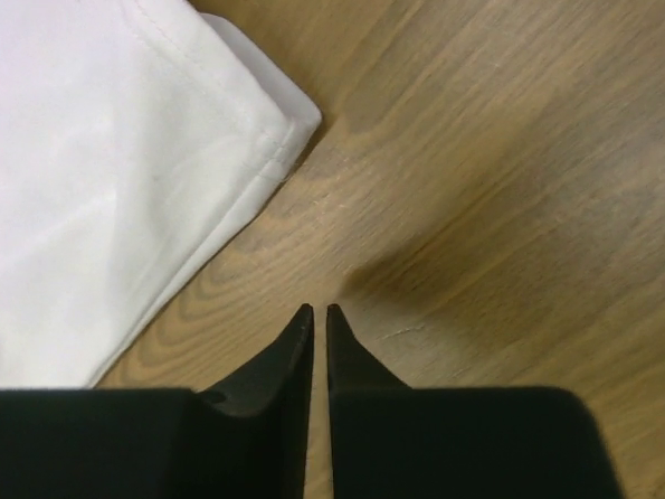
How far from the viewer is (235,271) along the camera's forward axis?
0.17 metres

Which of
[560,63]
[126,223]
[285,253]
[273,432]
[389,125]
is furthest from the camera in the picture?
[126,223]

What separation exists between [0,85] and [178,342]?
135mm

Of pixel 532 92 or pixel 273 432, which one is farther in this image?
pixel 532 92

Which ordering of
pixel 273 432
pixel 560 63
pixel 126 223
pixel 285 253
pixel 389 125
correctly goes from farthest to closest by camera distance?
pixel 126 223 → pixel 285 253 → pixel 389 125 → pixel 560 63 → pixel 273 432

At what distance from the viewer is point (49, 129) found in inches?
7.37

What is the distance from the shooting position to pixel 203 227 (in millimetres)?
174

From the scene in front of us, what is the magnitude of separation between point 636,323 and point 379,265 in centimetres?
8.1

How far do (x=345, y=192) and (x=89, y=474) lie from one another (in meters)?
0.13

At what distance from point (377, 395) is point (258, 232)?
0.449 feet

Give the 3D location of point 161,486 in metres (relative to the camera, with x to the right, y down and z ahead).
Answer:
(-0.014, 0.019, 0.035)

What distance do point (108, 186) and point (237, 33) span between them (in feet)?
0.28

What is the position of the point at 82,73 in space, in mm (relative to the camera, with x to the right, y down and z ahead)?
(-99, -70, 174)

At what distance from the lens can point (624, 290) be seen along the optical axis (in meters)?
0.13

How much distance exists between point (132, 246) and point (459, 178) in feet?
0.45

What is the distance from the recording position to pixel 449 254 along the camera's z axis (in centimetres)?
14.4

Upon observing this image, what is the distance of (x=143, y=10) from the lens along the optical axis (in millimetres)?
152

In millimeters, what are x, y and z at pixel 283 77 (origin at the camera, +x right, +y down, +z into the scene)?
(-16, -57, 146)

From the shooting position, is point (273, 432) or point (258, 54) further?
point (258, 54)

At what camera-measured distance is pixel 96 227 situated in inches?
7.63

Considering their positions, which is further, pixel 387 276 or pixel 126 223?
pixel 126 223

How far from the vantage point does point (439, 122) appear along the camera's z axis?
0.439 feet

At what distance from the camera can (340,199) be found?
5.96 inches
